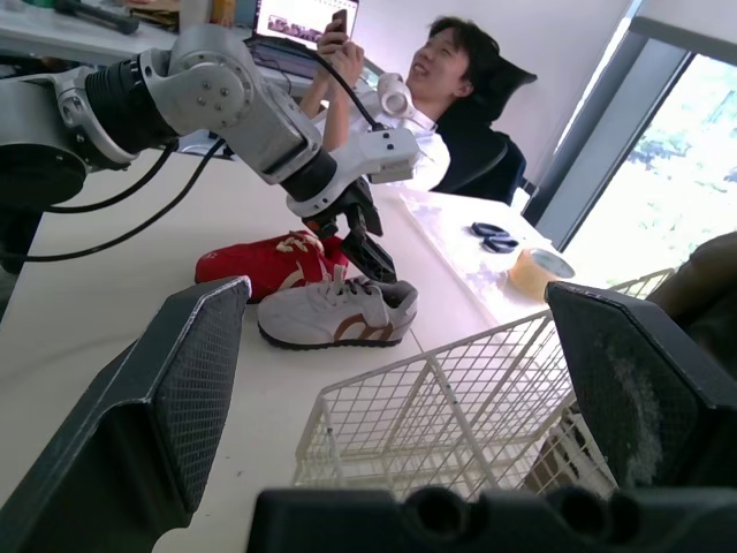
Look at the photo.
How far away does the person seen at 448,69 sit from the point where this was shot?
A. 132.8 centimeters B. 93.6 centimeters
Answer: B
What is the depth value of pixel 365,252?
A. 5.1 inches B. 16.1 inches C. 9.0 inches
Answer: B
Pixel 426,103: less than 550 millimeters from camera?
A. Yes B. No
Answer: B
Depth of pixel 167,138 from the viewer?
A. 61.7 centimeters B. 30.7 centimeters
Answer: B
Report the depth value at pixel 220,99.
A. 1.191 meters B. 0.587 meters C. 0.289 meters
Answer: C
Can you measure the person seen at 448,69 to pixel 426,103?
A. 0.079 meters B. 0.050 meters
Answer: A
